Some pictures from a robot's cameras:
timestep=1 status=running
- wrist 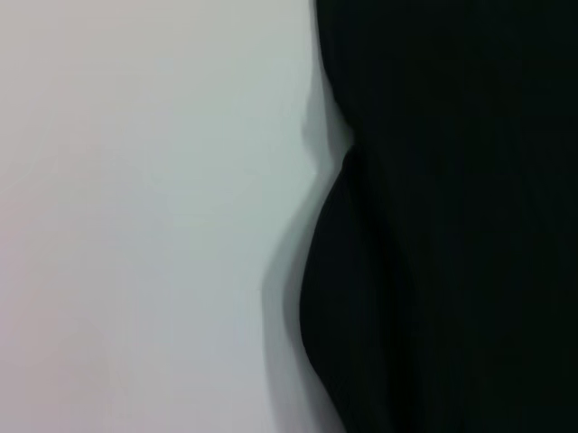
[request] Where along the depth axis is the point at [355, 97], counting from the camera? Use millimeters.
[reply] Its depth is about 316 millimeters.
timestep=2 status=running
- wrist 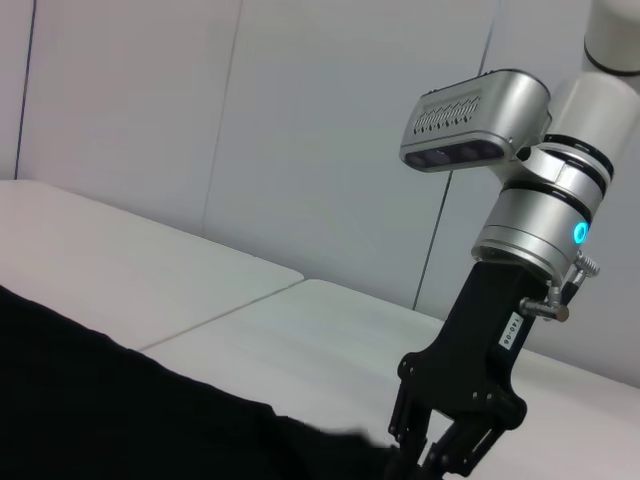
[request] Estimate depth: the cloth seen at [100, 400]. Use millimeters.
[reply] It's about 475 millimeters away.
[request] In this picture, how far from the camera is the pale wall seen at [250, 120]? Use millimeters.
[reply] It's roughly 969 millimeters from the lens.
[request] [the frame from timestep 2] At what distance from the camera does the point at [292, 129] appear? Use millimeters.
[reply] I'd say 948 millimeters.
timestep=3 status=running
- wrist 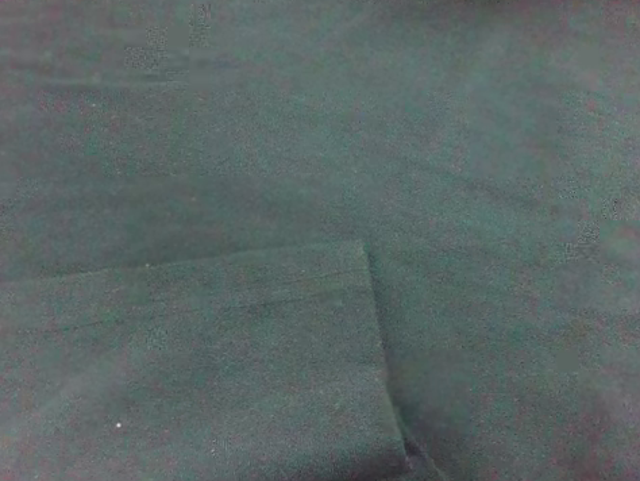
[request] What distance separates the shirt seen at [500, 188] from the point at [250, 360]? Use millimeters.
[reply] 106 millimeters
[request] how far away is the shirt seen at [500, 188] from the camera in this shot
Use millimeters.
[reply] The depth is 285 millimeters.
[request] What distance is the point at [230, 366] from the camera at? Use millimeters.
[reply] Approximately 245 millimeters.
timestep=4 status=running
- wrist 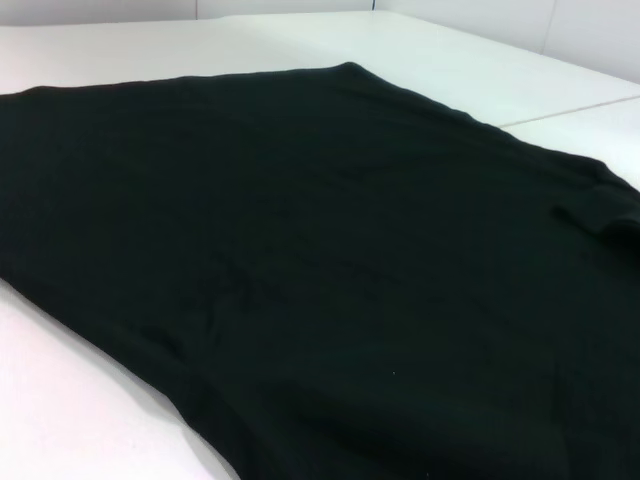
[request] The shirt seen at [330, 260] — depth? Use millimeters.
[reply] Roughly 400 millimeters from the viewpoint.
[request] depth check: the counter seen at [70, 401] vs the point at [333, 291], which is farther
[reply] Probably the point at [333, 291].
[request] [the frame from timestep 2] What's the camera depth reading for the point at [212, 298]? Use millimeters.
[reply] Roughly 754 millimeters from the viewpoint.
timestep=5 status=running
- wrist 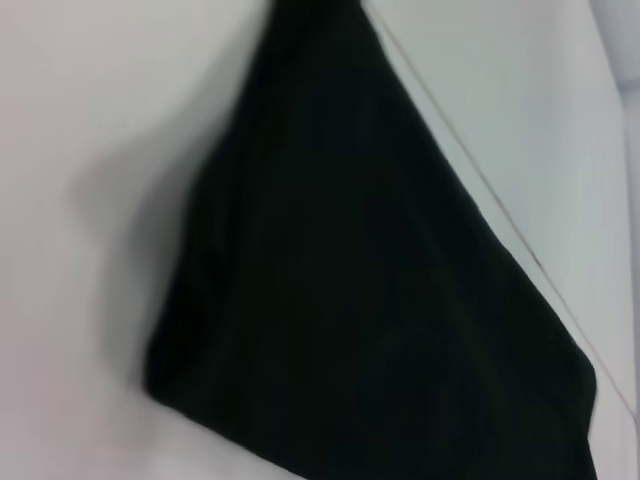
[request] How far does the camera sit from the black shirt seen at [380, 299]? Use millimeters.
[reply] The black shirt seen at [380, 299] sits about 294 millimeters away.
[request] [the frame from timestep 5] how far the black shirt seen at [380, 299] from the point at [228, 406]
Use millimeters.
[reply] It's about 109 millimeters.
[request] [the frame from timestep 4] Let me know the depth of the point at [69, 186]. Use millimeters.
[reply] It's 449 millimeters away.
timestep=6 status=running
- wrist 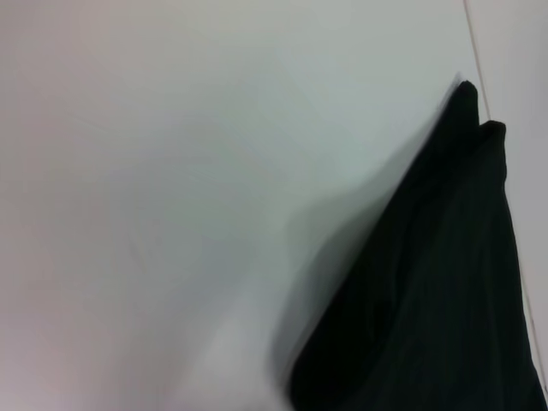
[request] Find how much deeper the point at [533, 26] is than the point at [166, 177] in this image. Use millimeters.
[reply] 293 millimeters behind.
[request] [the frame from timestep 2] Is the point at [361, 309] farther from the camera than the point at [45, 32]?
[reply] no
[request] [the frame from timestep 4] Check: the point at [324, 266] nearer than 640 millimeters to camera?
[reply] yes
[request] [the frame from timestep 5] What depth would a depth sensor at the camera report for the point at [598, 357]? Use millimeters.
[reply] Somewhere near 726 millimeters.
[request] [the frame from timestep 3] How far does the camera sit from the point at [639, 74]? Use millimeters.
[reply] Depth: 317 millimeters.
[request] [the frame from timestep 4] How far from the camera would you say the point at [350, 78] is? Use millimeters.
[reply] 781 millimeters or so.
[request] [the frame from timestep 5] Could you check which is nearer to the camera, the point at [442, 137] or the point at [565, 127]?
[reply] the point at [442, 137]
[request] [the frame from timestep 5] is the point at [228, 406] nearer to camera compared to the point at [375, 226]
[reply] yes
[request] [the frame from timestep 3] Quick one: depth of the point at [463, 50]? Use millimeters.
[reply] Maybe 334 millimeters.
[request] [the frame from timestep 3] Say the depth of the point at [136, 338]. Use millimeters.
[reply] It's roughly 254 millimeters from the lens.
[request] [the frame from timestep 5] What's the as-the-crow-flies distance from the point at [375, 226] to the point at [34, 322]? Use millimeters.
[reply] Approximately 174 millimeters.
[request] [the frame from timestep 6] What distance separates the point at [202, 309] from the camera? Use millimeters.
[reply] Depth: 155 millimeters.
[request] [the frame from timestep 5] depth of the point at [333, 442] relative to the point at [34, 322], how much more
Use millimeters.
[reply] The point at [333, 442] is farther by 95 millimeters.
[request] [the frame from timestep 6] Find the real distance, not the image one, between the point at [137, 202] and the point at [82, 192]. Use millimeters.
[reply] 15 millimeters
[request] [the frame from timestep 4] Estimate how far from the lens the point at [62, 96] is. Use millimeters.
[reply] 609 millimeters from the camera.
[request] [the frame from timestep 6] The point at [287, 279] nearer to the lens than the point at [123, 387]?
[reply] no
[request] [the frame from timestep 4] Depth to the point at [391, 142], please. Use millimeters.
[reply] It's about 597 millimeters away.
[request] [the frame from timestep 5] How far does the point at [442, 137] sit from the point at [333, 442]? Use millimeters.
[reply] That's roughly 229 millimeters.
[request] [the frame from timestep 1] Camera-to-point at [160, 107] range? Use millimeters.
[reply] It's 259 millimeters away.
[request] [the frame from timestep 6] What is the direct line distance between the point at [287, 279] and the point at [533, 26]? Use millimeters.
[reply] Roughly 373 millimeters.
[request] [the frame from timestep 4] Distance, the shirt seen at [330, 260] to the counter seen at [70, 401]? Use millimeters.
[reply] Best guess: 183 millimeters.
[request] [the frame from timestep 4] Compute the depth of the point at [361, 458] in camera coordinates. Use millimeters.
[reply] I'd say 262 millimeters.
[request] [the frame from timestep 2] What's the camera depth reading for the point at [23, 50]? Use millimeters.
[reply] 1052 millimeters.
